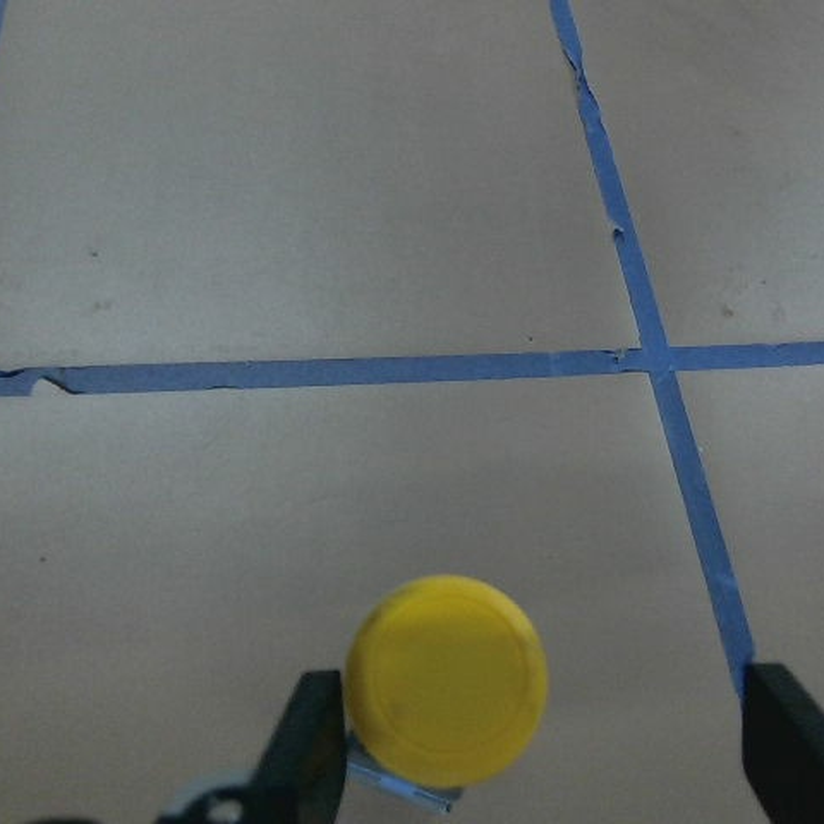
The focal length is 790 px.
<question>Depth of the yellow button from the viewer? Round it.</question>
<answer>6 inches</answer>
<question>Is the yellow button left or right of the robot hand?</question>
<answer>left</answer>
